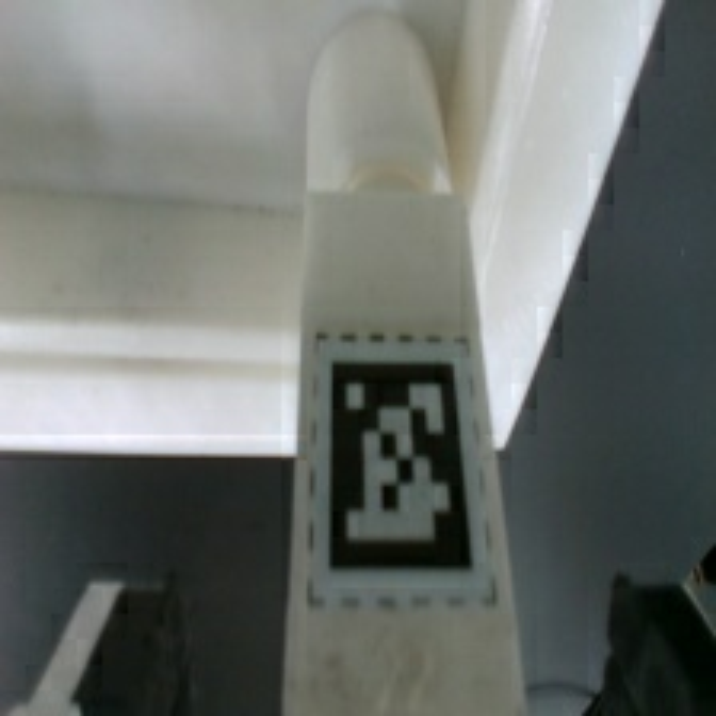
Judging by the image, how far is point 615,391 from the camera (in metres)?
0.194

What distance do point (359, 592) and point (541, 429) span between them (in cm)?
15.4

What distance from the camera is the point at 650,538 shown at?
0.818ft

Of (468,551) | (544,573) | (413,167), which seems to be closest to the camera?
(468,551)

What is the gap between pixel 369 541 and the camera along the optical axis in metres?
0.073

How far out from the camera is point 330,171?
0.106m

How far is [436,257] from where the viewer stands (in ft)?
0.302

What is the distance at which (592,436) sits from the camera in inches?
8.12

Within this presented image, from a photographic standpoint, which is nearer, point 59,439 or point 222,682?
point 59,439

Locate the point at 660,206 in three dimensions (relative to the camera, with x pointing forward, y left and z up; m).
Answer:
(0.154, -0.090, 0.025)

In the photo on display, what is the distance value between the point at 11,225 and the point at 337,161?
0.287ft

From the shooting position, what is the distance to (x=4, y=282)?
0.122 meters

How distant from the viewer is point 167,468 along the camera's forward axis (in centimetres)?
19.6

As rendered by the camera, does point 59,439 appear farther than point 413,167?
Yes

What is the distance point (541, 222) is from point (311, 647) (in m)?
0.079

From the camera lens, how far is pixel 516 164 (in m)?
0.106

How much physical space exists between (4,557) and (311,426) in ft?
0.679

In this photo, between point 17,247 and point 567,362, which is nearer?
point 17,247

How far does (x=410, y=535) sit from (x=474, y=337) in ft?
0.080

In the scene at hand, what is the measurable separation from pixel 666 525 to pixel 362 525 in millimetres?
228

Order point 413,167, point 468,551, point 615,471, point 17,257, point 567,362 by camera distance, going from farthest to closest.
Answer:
1. point 615,471
2. point 567,362
3. point 17,257
4. point 413,167
5. point 468,551

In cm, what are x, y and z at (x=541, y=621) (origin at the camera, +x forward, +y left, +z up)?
(28.7, -10.1, -8.6)

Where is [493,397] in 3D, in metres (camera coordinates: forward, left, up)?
(0.142, -0.037, -0.007)
